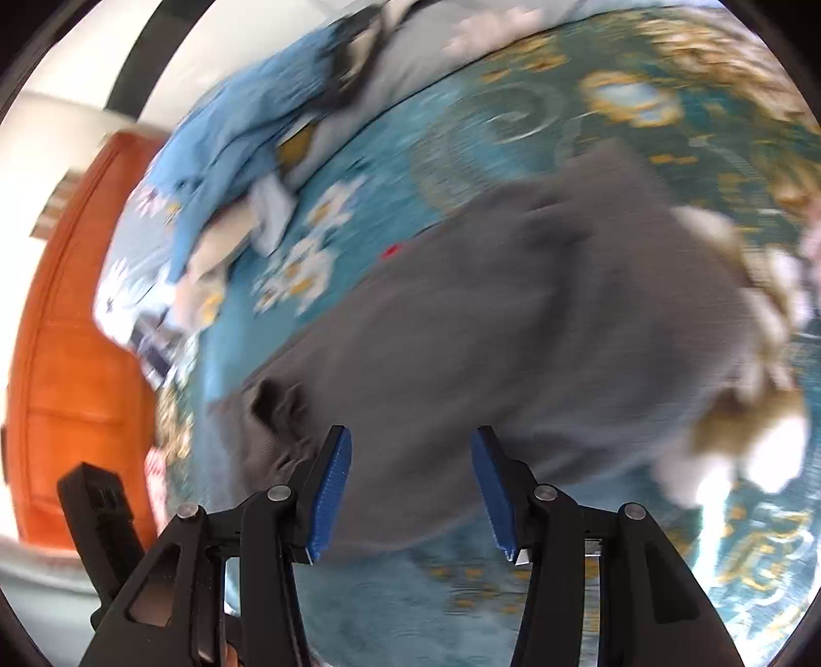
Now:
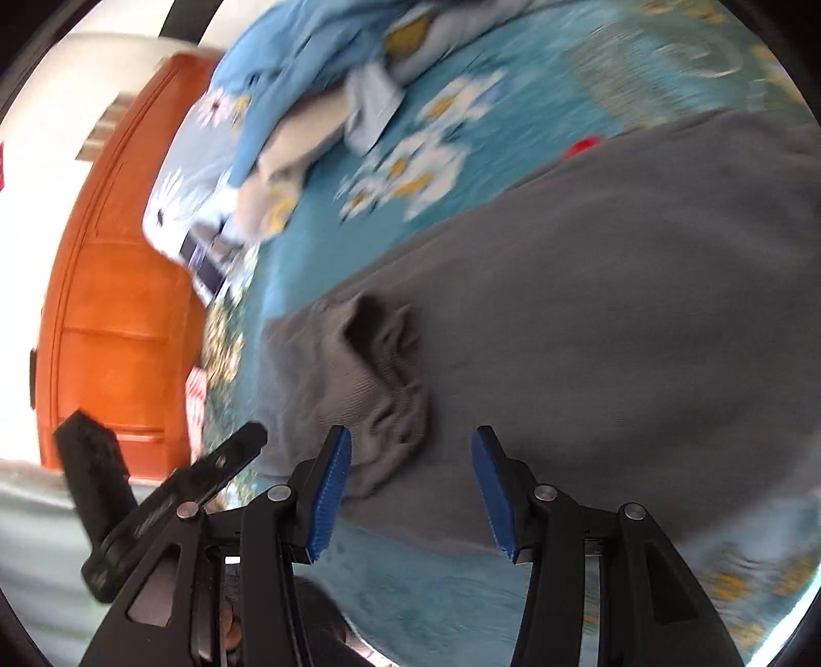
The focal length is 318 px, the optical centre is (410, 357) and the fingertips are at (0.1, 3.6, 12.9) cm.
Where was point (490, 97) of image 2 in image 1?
[353, 201]
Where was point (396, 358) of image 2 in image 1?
[291, 422]
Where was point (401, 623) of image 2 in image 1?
[342, 635]
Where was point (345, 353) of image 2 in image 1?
[254, 424]
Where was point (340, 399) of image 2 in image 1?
[258, 455]
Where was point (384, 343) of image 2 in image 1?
[280, 413]
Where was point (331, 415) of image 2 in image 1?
[254, 467]
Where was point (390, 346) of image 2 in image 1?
[285, 415]
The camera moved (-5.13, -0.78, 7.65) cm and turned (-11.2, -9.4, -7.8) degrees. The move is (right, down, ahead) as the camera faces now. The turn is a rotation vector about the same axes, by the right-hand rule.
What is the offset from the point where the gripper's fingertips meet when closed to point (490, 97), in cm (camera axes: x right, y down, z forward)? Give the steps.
Match in image 1: (353, 201)
Lens distortion: too large to triangulate
Depth by eye ≈ 18.3 cm
Right of the camera ≈ 6.4 cm
Down from the camera ≈ -20.7 cm
Offset = (right, down, depth) - fingertips = (6.4, -20.7, 18.3) - (0.1, 3.6, 12.9) = (6.3, -24.3, 5.4) cm
Would the fingertips close on that exact spot? no
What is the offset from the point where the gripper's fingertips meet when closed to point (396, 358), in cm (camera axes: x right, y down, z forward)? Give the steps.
Match in image 1: (291, 422)
Lens distortion: too large to triangulate
Depth by eye ≈ 18.7 cm
Right of the camera = (x - centre x) * depth / focal length = (396 - 410) * 18.7 / 318 = -0.8 cm
Down from the camera = (y - centre y) * depth / focal length = (358 - 357) * 18.7 / 318 = 0.1 cm
Offset = (right, down, depth) - fingertips = (-0.8, 0.1, 18.7) - (0.1, 3.6, 12.9) = (-0.9, -3.5, 5.8) cm
Would the fingertips close on that exact spot? no
